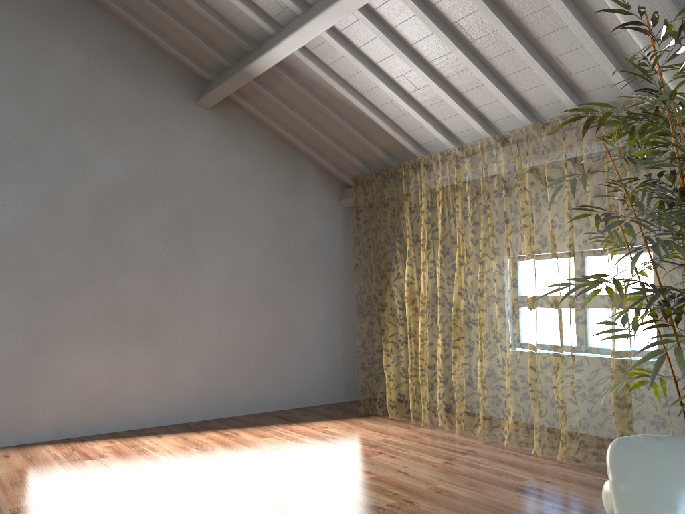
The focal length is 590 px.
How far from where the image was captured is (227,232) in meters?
6.26

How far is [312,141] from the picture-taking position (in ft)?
21.5

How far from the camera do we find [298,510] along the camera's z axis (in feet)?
11.1

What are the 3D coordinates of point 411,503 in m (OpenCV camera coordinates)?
(0.40, 1.44, 3.46)

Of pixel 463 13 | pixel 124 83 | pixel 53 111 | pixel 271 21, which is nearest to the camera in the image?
pixel 463 13

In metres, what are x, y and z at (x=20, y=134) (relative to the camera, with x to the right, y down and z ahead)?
(-2.81, -1.06, 5.17)

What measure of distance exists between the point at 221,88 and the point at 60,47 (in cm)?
146

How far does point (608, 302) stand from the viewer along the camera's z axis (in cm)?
978

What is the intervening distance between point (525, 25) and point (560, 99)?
0.70 metres

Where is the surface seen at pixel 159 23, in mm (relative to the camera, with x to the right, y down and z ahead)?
(-1721, -2193, 5580)

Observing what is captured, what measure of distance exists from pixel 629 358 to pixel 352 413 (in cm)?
1156

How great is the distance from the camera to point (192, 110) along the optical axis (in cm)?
613

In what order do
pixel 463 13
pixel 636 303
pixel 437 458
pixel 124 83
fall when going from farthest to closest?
pixel 124 83 → pixel 437 458 → pixel 463 13 → pixel 636 303

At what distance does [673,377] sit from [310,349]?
4567mm

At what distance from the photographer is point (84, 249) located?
213 inches

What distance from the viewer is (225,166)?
630 centimetres

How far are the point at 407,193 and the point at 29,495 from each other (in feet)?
72.5

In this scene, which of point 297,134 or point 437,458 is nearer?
point 437,458

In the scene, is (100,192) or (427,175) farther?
(427,175)

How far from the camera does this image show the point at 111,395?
5474 millimetres

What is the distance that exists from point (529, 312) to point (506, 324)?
5777 mm

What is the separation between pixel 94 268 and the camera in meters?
5.46

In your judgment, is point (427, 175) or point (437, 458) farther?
point (427, 175)
